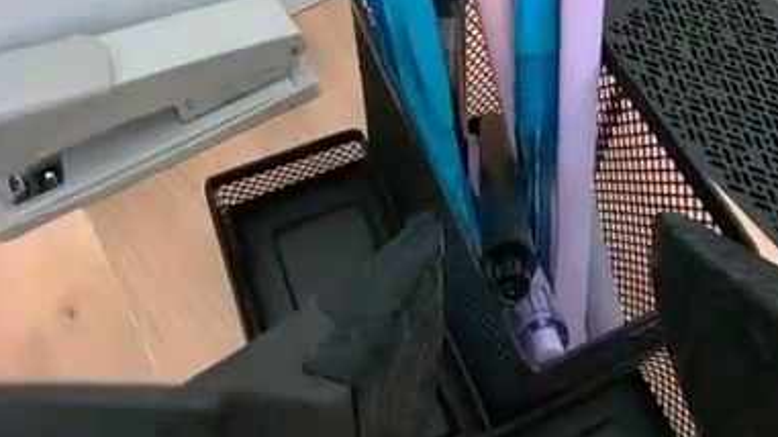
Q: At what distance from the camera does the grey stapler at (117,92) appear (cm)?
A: about 21.0 centimeters
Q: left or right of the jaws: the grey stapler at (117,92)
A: left
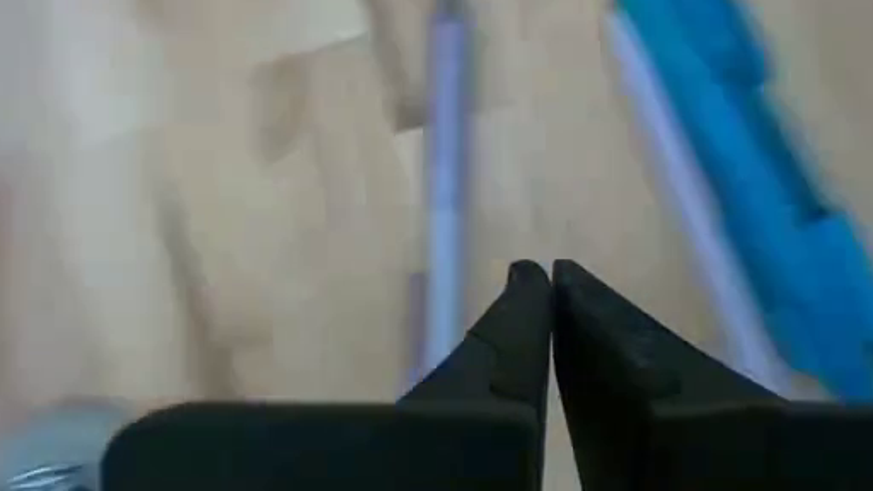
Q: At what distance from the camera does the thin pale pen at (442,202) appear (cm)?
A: about 15.7 centimeters
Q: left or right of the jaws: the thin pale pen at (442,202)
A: left
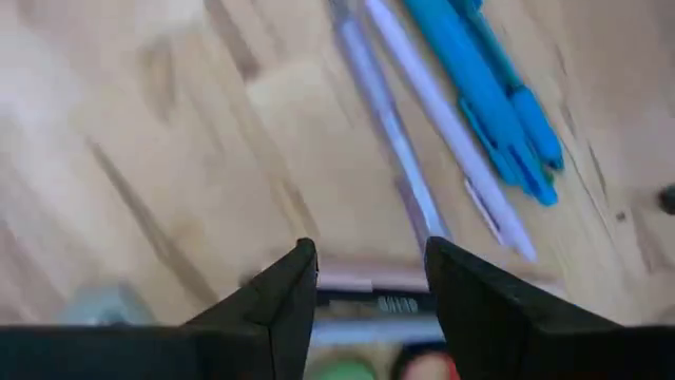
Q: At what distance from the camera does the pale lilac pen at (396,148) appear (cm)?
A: about 15.7 centimeters
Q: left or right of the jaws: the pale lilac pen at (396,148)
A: right
